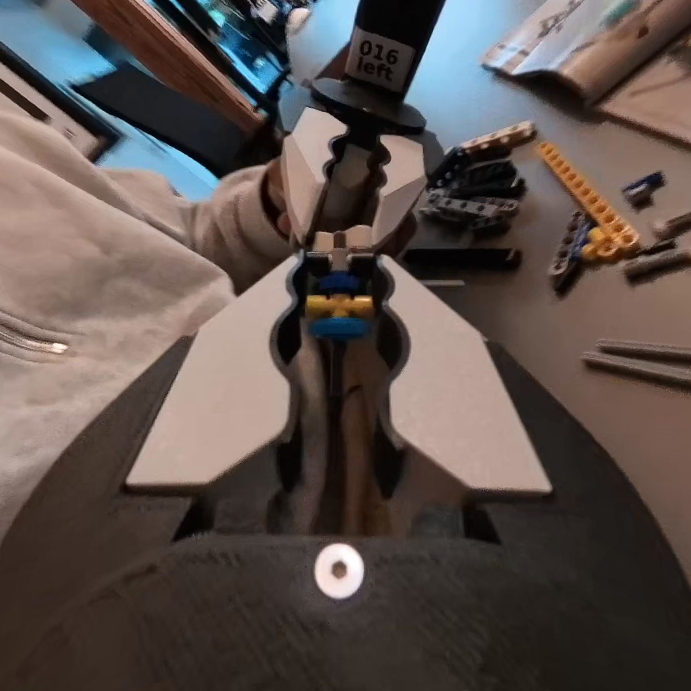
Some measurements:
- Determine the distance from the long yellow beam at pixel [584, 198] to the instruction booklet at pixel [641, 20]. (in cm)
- Around 11.4cm, point to point.
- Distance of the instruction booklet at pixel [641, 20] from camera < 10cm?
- No
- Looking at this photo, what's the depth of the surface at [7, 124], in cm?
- 27.7cm or so.
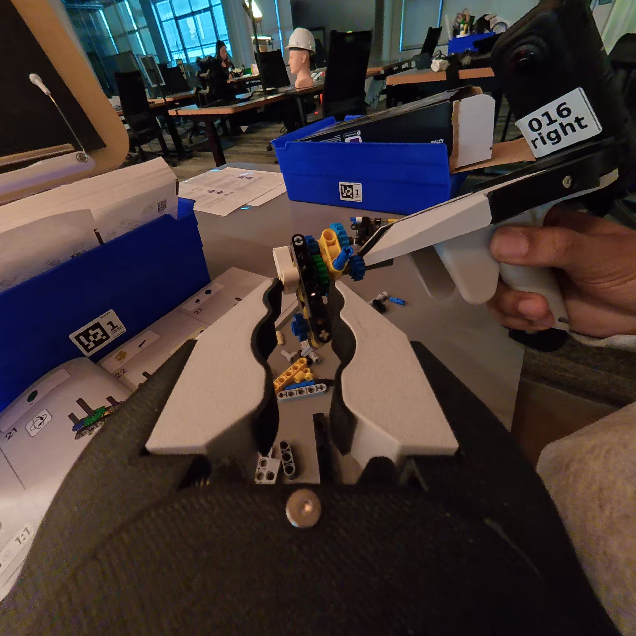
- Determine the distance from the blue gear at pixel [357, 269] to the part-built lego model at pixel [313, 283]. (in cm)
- Around 2.8cm, point to point.
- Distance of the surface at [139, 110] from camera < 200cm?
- No
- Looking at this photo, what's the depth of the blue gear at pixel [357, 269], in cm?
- 15.4cm or so.
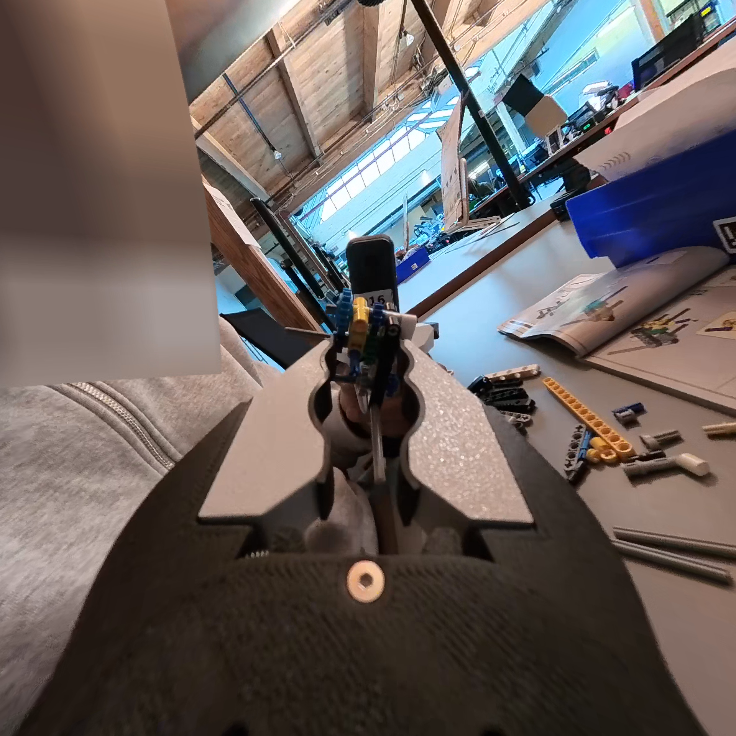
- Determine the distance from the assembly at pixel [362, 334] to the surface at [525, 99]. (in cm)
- Around 321.4cm, point to point.
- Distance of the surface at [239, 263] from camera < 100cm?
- No
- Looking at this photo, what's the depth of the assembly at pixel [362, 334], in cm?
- 14.2cm or so.
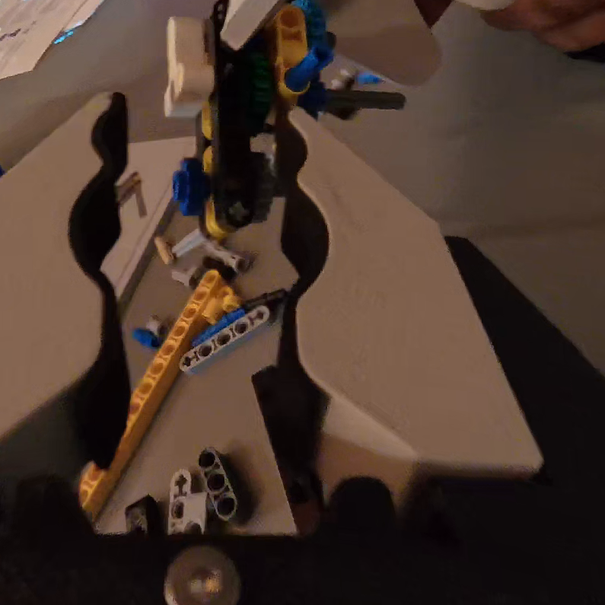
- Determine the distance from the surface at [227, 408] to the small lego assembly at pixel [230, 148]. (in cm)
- Around 11.2cm, point to point.
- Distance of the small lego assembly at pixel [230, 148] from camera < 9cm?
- No
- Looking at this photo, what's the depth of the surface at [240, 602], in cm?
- 5.7cm or so.
